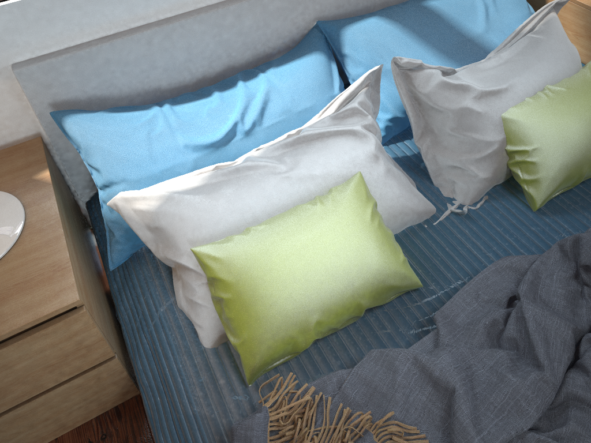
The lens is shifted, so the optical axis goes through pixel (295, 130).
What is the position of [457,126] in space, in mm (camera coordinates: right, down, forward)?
(467, -10, 1447)

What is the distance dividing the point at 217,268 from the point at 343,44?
2.77 feet

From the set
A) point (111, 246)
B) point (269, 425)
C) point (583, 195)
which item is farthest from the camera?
point (583, 195)

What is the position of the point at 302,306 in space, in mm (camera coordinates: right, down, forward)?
(16, 386, 1102)

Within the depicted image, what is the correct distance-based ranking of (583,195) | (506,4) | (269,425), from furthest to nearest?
1. (506,4)
2. (583,195)
3. (269,425)

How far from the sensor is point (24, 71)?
4.35 feet

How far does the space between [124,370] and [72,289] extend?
34cm

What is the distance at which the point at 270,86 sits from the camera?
4.91ft

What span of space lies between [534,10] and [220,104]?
138cm

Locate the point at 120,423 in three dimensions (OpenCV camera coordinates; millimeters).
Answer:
(-468, 786, 1351)

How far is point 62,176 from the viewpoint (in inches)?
62.0

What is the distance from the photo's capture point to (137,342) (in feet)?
4.18

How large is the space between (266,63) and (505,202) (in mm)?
839

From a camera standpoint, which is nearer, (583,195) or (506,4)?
(583,195)

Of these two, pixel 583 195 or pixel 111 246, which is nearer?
pixel 111 246

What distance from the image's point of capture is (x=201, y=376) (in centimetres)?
114

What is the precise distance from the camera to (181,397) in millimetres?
1121

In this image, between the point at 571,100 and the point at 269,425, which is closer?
the point at 269,425

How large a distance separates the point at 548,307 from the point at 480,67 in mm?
741

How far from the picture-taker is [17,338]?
1041 mm

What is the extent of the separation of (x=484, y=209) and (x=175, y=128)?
2.95 ft

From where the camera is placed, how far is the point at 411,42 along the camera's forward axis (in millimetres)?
1670

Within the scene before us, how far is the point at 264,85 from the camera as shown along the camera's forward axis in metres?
1.50
